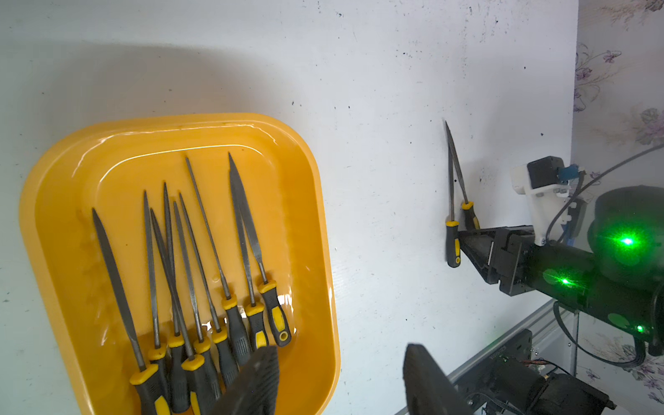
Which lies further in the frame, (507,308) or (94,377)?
(507,308)

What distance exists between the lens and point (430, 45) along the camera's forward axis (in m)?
0.33

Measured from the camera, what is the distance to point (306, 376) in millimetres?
276

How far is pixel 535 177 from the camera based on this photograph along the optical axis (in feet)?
1.03

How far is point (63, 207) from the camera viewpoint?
0.18 m

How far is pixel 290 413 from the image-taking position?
259 millimetres

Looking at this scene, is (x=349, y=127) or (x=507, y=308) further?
(x=507, y=308)

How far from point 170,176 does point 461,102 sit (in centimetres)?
35.3

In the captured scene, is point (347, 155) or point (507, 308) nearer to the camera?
point (347, 155)

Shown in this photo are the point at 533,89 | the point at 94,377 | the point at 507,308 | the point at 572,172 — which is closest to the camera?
the point at 94,377

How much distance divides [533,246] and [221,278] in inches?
13.08

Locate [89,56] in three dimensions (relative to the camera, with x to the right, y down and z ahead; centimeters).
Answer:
(-16.7, -9.8, 19.8)

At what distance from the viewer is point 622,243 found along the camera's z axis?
0.704ft

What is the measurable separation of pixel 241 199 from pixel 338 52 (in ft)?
0.55

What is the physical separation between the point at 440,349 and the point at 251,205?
352 mm

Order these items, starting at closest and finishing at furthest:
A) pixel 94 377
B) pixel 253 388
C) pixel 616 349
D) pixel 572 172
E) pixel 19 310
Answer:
1. pixel 253 388
2. pixel 94 377
3. pixel 19 310
4. pixel 572 172
5. pixel 616 349

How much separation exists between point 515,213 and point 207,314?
0.48 meters

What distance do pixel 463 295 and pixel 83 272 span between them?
1.470ft

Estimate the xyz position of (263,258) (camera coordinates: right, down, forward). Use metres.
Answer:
(-0.065, 0.045, 0.274)

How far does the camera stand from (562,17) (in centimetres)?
45.9

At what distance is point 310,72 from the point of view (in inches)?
10.65

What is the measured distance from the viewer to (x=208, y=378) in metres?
0.25

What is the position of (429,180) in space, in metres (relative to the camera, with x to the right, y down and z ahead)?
(0.129, -0.034, 0.365)
